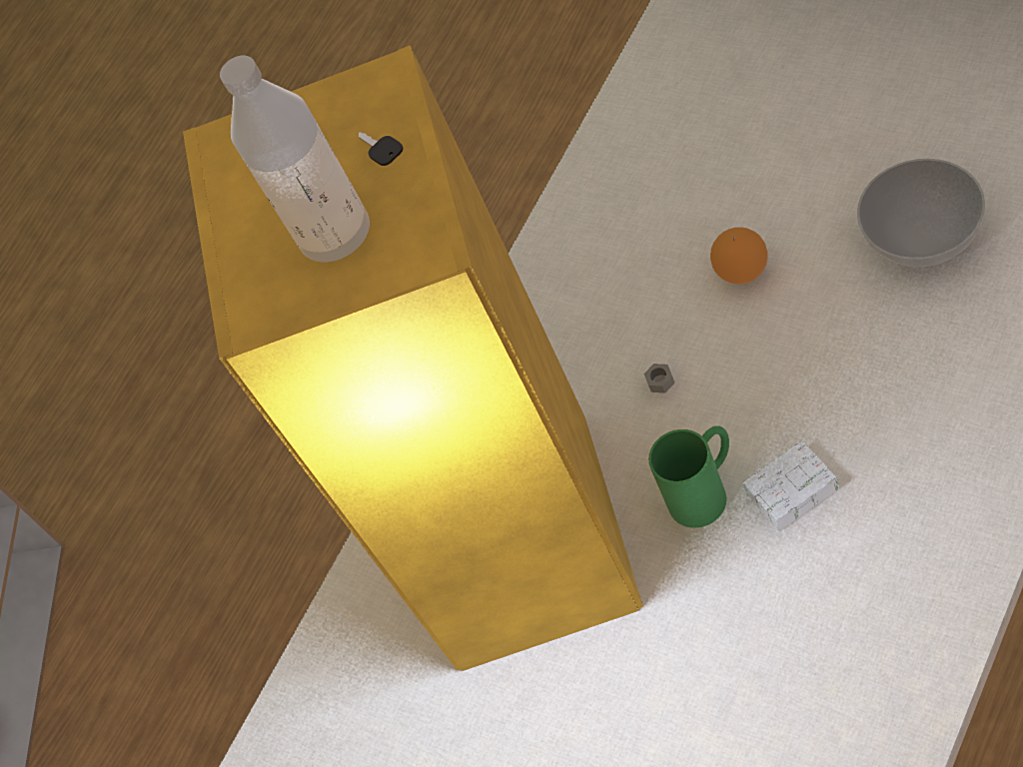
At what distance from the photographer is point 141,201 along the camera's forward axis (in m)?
3.589

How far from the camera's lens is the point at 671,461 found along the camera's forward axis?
2090 mm

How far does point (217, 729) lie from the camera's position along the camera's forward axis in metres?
2.895

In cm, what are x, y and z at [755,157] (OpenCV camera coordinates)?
(32.7, -30.3, 236.6)

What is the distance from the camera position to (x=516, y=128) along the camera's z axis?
3.412 m

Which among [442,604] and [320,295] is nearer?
[320,295]

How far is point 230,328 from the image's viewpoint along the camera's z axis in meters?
1.539

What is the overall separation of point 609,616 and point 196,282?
1.625m

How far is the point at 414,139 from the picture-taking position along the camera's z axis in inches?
62.87

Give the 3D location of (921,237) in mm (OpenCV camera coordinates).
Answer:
(516, -184, 2221)

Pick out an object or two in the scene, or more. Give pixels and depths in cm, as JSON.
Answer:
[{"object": "bottle", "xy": [294, 164], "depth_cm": 144.2}, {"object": "box", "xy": [790, 485], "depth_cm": 205.9}]

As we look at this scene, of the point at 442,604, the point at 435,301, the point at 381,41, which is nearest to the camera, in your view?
the point at 435,301

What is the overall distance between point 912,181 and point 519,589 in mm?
750

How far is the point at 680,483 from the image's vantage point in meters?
2.007

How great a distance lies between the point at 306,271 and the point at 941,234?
98.5 cm

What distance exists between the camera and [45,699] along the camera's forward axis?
9.902 ft

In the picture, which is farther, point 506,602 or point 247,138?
point 506,602

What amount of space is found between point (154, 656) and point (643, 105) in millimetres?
1282
